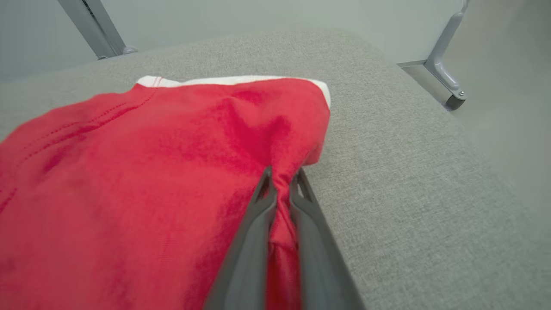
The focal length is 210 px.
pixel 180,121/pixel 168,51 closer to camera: pixel 180,121
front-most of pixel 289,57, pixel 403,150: pixel 403,150
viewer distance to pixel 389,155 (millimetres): 175
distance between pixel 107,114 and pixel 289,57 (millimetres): 195
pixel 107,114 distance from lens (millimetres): 183
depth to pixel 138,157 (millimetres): 155
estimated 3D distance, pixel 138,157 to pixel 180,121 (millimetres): 40
